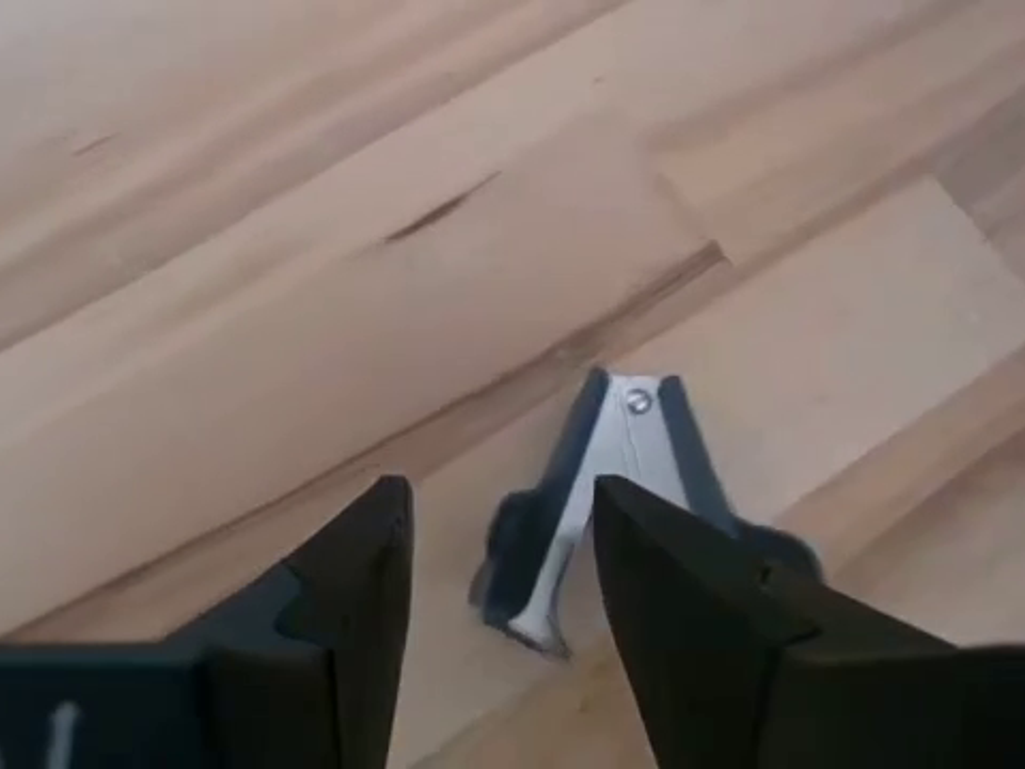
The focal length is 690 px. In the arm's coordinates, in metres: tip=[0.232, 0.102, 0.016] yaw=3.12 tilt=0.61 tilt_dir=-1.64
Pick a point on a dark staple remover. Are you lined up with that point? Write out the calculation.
Dark staple remover: pixel (613, 503)
Spot straight below the gripper: (497, 521)
Offset right in the picture ≈ 0.012 m
Offset up in the picture ≈ -0.001 m
Picture right, in the arm's axes = (cos(yaw), sin(yaw)) = (cos(3.12), sin(3.12)) = (-1.000, 0.022)
Picture up, in the arm's axes = (-sin(yaw), cos(yaw)) = (-0.022, -1.000)
Move = offset right · picture right + offset up · picture up = 0.012 · (-1.000, 0.022) + (-0.001) · (-0.022, -1.000) = (-0.012, 0.001) m
Target = tip + move = (0.232, 0.102) + (-0.012, 0.001) = (0.220, 0.103) m
Distance to move = √((-0.012)² + 0.001²) = 0.012 m
Lined up (within 0.02 m)? 0.012 < 0.02, so yes
